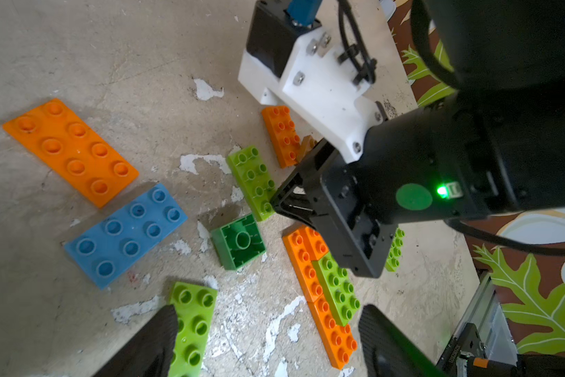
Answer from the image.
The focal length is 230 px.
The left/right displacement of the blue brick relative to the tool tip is 3.6 inches to the left.
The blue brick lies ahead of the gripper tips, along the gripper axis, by 2.2 inches.
